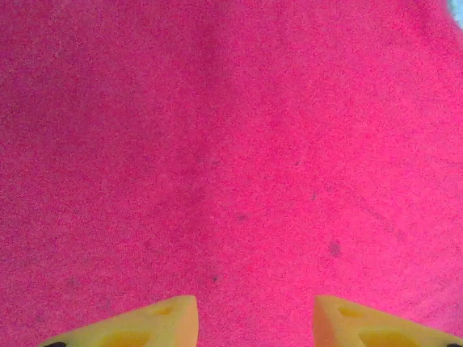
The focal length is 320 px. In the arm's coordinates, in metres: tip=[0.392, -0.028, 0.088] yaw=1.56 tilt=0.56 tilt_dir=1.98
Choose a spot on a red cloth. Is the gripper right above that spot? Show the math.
Red cloth: at (254, 157)
Spot straight below the gripper: (181, 239)
Error right in the picture ≈ 0.041 m
Error up in the picture ≈ 0.036 m
Picture right, in the arm's axes = (cos(yaw), sin(yaw)) = (cos(1.56), sin(1.56)) = (0.011, 1.000)
Picture up, in the arm's axes = (-sin(yaw), cos(yaw)) = (-1.000, 0.011)
Move = error right × picture right + error up × picture up = 0.041 × (0.011, 1.000) + 0.036 × (-1.000, 0.011) = (-0.036, 0.041) m
Target = tip + move = (0.392, -0.028) + (-0.036, 0.041) = (0.356, 0.013) m
Distance to move = √((-0.036)² + 0.041²) = 0.055 m
Lined up (within 0.02 m)? 0.055 ≥ 0.02, so no
